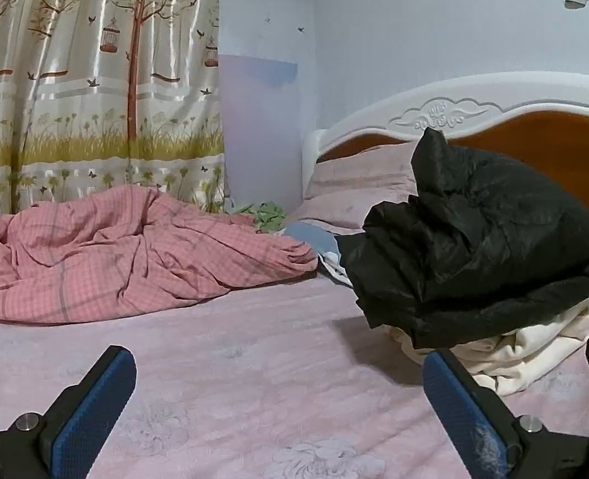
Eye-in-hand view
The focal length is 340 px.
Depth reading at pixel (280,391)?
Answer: 31.0cm
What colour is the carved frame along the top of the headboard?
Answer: The carved frame of the headboard is white.
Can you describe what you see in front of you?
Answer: I see a bed with a pale pink sheet, a crumpled checked cloth on the left, a bundled black item on top of cream fabric on the right, and a patterned curtain behind.
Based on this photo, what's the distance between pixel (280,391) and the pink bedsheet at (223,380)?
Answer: 6.5cm
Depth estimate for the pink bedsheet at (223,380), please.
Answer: 33.2cm
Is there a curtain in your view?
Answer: Yes, there is a patterned curtain at the back left.
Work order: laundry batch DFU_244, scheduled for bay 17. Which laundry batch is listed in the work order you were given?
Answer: The work order lists laundry batch DFU_244.
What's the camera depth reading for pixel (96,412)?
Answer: 7.1cm
